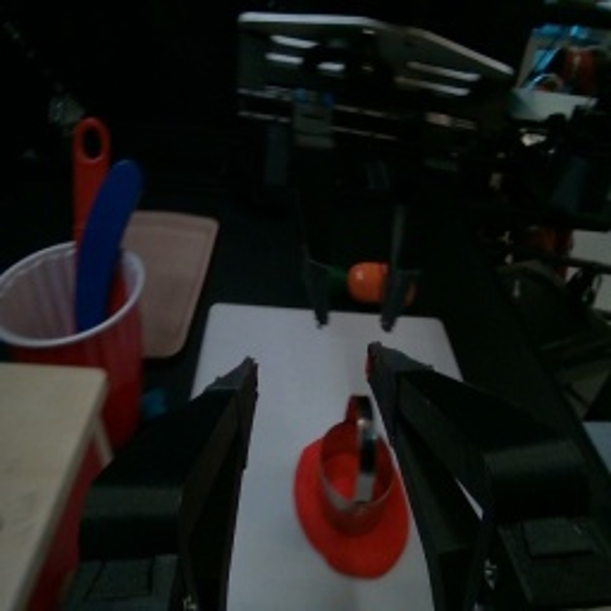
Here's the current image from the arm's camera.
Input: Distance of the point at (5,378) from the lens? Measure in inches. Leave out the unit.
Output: 8.1
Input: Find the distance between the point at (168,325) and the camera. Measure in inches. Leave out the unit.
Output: 15.3
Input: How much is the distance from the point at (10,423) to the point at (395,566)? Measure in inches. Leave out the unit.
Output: 9.7
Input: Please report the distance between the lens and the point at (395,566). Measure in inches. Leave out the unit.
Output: 10.4
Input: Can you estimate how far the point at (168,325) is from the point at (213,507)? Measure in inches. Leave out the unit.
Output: 12.1
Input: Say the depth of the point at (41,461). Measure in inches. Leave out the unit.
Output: 7.0
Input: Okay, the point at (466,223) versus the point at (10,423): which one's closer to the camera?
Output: point at (10,423)
